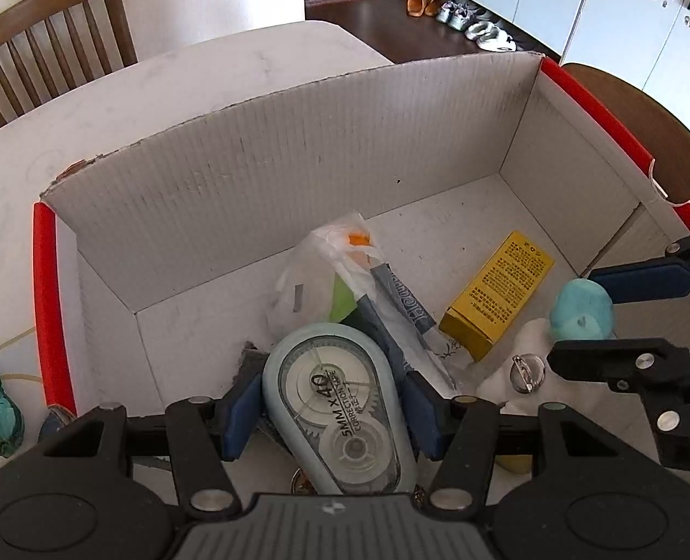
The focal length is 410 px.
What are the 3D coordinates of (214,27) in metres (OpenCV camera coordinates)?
(-0.368, -0.728, 0.969)

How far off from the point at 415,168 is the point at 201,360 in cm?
16.9

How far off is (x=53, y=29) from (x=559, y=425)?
3.772 feet

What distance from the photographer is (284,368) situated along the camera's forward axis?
0.478 ft

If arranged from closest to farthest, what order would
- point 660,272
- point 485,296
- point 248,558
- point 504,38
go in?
point 248,558 < point 660,272 < point 485,296 < point 504,38

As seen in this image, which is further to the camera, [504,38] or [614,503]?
[504,38]

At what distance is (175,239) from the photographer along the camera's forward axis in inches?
7.68

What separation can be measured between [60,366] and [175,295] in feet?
0.415

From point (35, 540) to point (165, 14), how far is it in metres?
1.194

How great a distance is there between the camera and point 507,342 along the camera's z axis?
22.2 cm

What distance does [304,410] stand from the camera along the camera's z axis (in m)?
0.139

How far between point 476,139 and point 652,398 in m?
0.196

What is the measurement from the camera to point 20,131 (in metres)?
0.320

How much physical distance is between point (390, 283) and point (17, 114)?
1.112 metres

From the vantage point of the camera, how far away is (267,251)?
24.0cm

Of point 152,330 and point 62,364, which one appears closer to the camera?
point 62,364

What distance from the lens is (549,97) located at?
0.679 ft

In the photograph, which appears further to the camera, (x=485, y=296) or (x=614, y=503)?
(x=485, y=296)

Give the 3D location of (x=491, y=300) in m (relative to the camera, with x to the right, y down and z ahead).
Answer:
(0.076, 0.011, 0.202)

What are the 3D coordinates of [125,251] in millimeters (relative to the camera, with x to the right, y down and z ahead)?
(-109, -15, 183)

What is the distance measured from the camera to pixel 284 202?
0.709ft

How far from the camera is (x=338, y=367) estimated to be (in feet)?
0.486

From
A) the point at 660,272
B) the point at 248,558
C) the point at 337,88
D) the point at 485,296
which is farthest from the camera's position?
the point at 485,296
